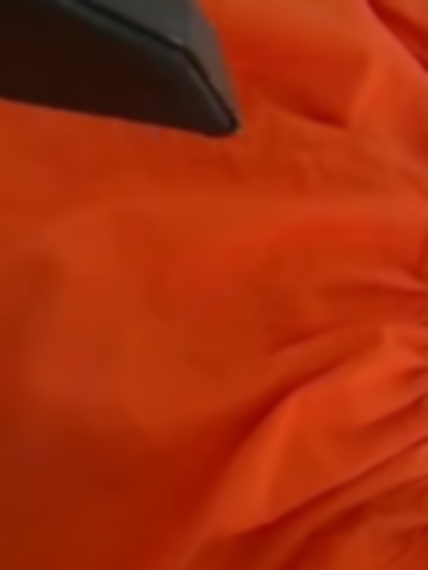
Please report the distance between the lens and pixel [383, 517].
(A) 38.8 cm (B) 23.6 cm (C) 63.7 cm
B

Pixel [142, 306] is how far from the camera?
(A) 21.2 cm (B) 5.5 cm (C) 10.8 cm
A

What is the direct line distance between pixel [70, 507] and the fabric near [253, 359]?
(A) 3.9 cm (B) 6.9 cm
B

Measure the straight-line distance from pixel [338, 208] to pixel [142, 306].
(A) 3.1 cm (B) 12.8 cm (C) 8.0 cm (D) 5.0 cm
C

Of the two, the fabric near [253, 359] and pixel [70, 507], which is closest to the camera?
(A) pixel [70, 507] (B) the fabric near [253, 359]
A

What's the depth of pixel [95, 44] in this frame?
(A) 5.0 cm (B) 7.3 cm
B

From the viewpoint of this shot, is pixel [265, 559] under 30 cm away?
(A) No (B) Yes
B

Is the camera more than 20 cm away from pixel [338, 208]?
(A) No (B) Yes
B

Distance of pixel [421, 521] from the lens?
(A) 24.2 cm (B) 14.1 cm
A

